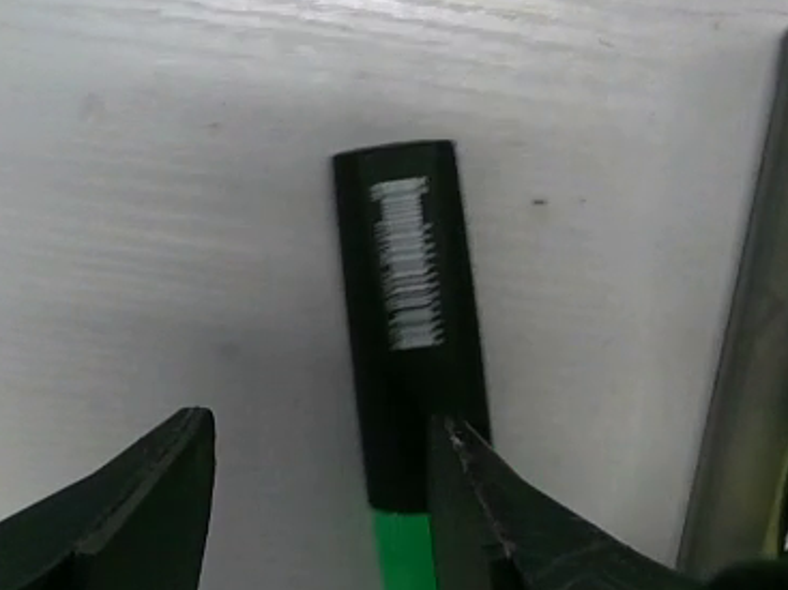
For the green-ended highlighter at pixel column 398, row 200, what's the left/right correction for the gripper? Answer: right 1.5 cm
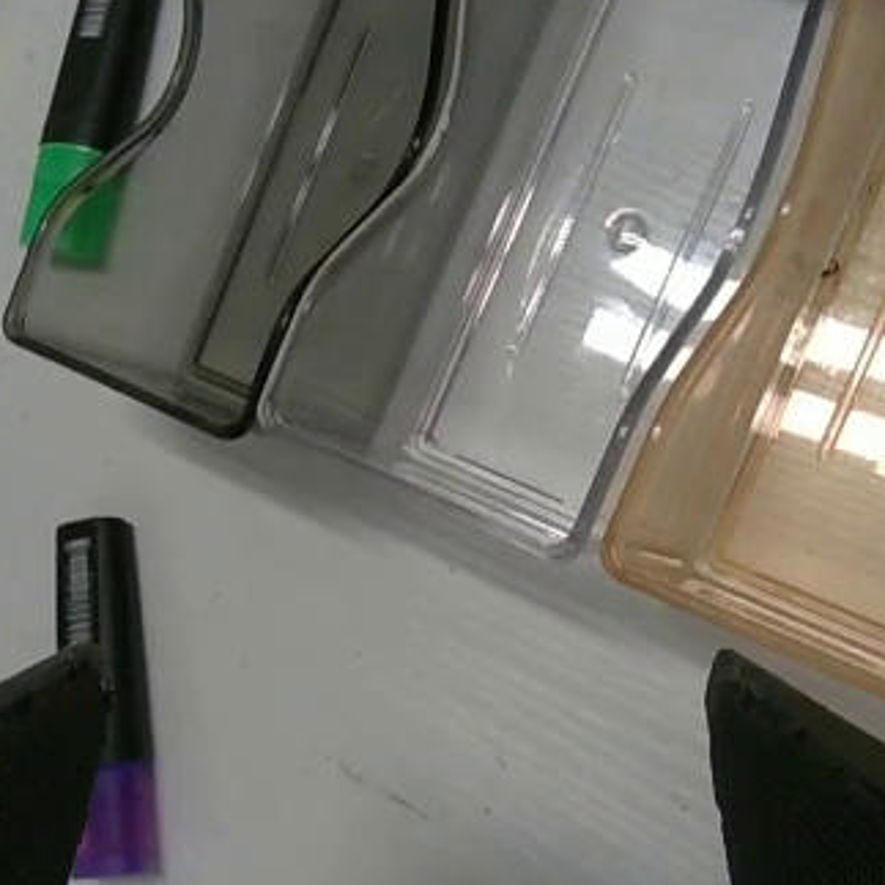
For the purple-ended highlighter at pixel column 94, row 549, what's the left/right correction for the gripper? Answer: left 10.0 cm
